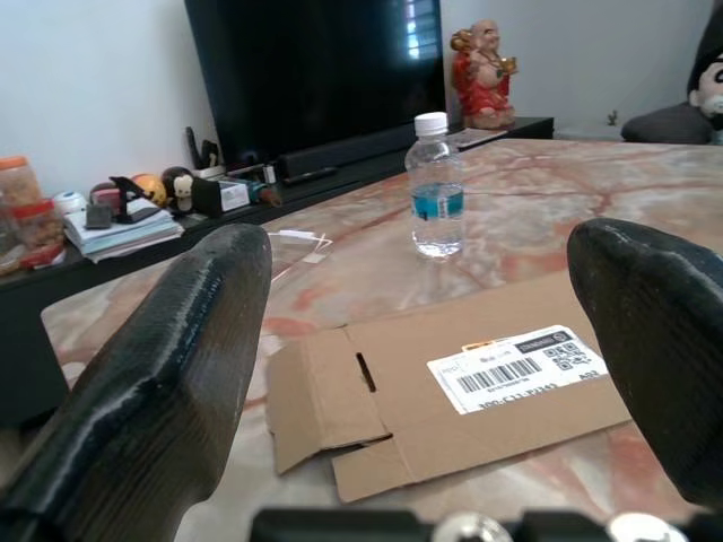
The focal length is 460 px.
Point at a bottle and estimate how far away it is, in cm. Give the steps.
Location: (433, 164)
Opposite edges: (427, 113), (442, 257)
Size in pixels = √((442 − 427)² + (257 − 113)²) = 145 px
Actual size ≈ 13.4 cm
Distance from the camera = focal length × actual size ÷ size in pixels = 460 × 13.4 ÷ 145 = 42.5 cm
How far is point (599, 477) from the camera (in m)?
0.208
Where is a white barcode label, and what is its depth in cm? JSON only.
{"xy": [511, 369], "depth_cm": 26.8}
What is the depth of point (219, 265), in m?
0.074
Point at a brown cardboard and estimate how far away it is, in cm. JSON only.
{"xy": [322, 403], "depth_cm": 25.9}
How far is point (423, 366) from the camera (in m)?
0.280
